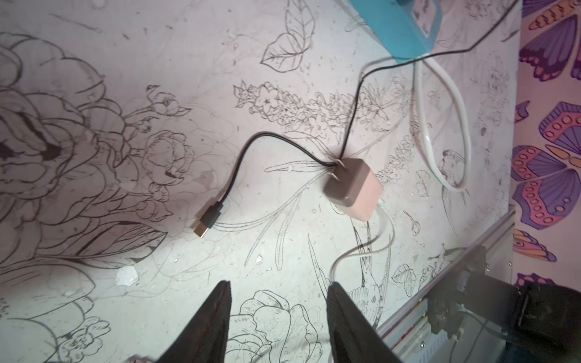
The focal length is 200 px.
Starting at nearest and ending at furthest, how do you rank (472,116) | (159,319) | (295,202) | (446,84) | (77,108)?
(77,108)
(159,319)
(295,202)
(446,84)
(472,116)

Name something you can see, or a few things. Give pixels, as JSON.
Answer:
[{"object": "black cable", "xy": [236, 170]}]

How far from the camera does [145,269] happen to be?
129 millimetres

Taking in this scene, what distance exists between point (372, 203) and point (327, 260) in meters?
0.070

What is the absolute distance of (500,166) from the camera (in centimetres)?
43.3

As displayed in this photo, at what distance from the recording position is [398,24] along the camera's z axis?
0.626ft

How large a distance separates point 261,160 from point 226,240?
2.48 inches

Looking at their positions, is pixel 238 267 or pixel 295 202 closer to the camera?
pixel 238 267

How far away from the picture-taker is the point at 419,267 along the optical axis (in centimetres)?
30.1

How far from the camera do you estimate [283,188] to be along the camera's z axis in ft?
0.567

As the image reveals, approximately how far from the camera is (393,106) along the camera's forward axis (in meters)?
0.236

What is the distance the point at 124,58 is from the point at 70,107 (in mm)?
37

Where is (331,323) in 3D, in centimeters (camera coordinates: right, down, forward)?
(2.2, 6.0, 9.0)

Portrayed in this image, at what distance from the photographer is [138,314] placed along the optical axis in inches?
5.09

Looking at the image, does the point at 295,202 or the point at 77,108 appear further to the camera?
the point at 295,202

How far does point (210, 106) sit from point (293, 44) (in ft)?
0.279

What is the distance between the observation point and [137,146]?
0.397 feet

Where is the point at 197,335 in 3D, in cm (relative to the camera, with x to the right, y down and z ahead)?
(-2.6, 4.7, 6.4)
